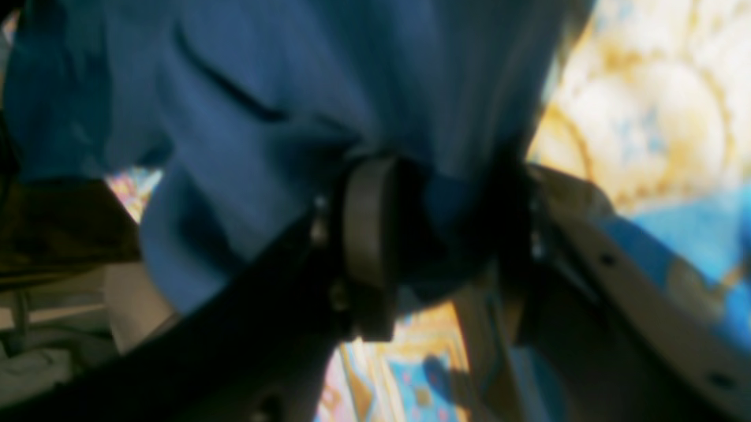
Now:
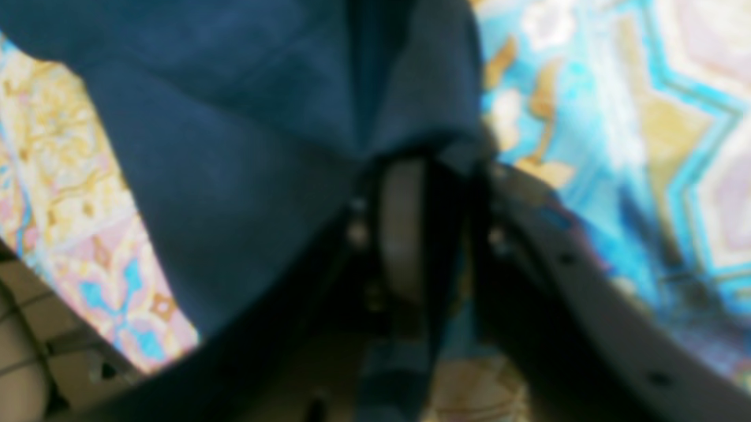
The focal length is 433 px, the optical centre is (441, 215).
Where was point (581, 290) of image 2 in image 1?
on the gripper
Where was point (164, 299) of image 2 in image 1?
[327, 390]
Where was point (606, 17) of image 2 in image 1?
out of view
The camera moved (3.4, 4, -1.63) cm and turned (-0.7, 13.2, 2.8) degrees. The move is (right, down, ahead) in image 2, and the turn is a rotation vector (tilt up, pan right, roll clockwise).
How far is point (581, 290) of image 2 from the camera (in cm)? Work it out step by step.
In image 1: it moves with the camera, so can't triangulate
Depth: about 7.0 cm
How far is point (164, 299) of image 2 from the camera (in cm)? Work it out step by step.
In image 1: (327, 390)
Lens distortion: small
With the camera's turn undone = (327, 390) rotated by (0.7, -13.2, -2.8) degrees = (222, 408)
Shift in y = 408 - 299 = 109 px
Pixels from centre = 408 - 215 = 193 px
Depth = (focal length * move down - pixels from centre * move ahead) / shift = (433 * 4 - 193 * (-1.63)) / 109 = (1732 - (-314.59)) / 109 = 2046.59 / 109 = 18.8 cm
